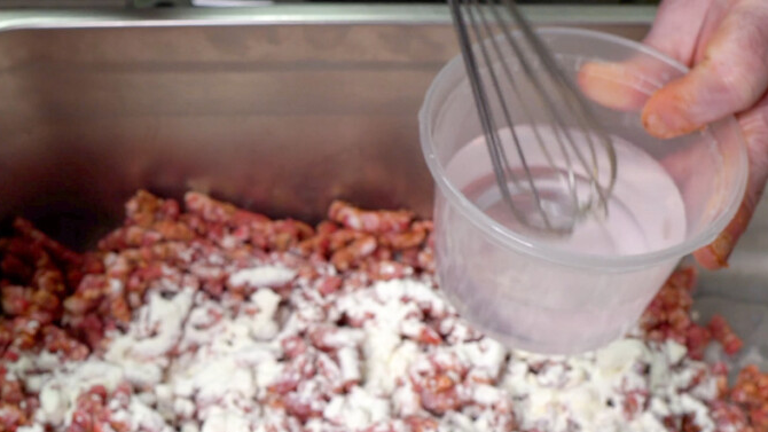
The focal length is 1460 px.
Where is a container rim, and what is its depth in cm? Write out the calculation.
Pixel: (557, 252)
Opposite edges: (418, 133), (736, 213)
Span in the image = sqrt((736 - 418)^2 + (213 - 133)^2) = 328 px
True span: about 11.2 cm
Depth = focal length * true span / span in the image = 1460 * 11.2 / 328 = 49.9 cm
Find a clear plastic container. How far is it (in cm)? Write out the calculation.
Pixel: (597, 253)
Opposite edges: (443, 287), (734, 120)
Span in the image = sqrt((734 - 443)^2 + (287 - 120)^2) = 336 px
True span: about 12.7 cm
Depth = focal length * true span / span in the image = 1460 * 12.7 / 336 = 55.2 cm
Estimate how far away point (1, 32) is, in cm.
59.1
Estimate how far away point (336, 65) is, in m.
0.625
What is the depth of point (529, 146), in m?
0.574
